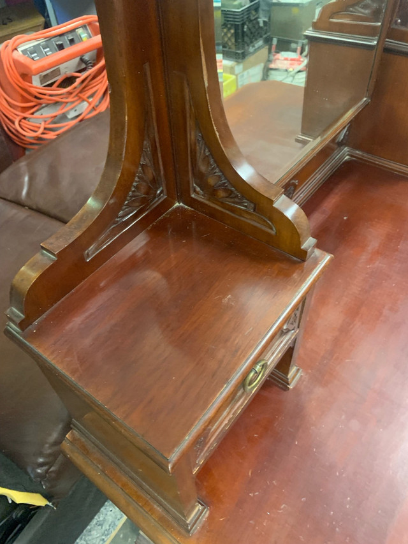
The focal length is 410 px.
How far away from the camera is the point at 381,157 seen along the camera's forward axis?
103 cm

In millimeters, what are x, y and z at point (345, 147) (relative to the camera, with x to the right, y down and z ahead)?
(362, -319, 1064)

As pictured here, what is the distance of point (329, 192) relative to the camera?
3.25 feet

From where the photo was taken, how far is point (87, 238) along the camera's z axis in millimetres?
511

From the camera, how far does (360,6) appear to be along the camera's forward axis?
858 mm

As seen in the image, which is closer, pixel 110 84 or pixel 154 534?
pixel 110 84

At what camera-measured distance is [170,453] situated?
383mm

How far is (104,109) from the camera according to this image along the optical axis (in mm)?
1680

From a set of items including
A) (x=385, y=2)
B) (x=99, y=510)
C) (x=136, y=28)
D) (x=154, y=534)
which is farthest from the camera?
(x=99, y=510)

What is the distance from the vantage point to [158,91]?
51 centimetres

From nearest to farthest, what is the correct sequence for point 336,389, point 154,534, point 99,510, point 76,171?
point 154,534 → point 336,389 → point 99,510 → point 76,171

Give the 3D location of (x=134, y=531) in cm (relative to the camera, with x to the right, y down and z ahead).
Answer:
(-18, 67, 107)

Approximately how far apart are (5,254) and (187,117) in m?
0.81

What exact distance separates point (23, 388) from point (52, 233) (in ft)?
1.54

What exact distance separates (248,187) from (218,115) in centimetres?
10

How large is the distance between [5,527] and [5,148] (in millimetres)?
1181

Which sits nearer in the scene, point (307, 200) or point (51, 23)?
point (307, 200)

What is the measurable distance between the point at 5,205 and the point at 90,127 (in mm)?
406

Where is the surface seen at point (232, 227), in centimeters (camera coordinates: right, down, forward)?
(4, -6, 61)

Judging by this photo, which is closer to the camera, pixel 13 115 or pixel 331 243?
pixel 331 243

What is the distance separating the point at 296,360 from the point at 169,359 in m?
0.36

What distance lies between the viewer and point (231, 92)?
72 centimetres

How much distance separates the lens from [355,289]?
82cm
